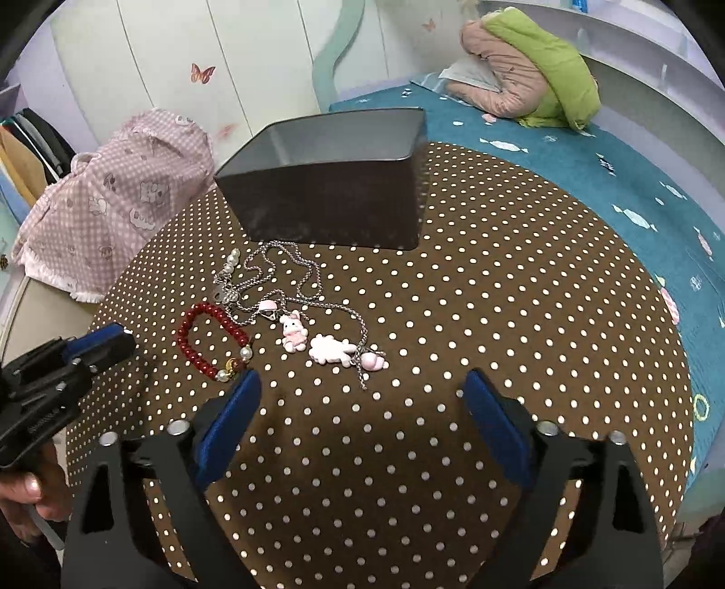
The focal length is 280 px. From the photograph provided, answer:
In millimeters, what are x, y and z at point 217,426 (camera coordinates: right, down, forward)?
(-46, 41, 73)

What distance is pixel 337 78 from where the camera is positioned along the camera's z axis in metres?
1.106

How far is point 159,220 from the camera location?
2.296ft

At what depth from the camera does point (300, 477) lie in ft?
0.378

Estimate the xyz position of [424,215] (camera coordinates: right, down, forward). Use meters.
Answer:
(0.047, -0.060, 0.203)

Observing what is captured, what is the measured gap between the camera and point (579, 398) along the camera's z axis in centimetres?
10.7

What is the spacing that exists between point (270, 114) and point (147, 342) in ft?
4.503

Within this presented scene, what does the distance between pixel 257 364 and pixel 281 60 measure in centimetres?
143.5

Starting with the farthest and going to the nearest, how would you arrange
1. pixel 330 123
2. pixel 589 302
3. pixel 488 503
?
pixel 330 123, pixel 589 302, pixel 488 503

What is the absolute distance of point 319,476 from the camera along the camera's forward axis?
0.375 feet

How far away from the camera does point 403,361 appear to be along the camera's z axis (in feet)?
0.467

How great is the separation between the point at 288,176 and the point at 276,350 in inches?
4.17

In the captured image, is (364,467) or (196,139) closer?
(364,467)

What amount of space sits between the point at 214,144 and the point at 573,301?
151.8cm

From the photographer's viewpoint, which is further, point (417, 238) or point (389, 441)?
point (417, 238)

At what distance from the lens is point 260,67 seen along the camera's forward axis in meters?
0.926

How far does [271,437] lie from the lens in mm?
129

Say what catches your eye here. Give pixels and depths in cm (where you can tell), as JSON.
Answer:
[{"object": "grey box", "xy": [326, 190], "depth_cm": 16.0}, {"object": "teal bed", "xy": [612, 159]}]
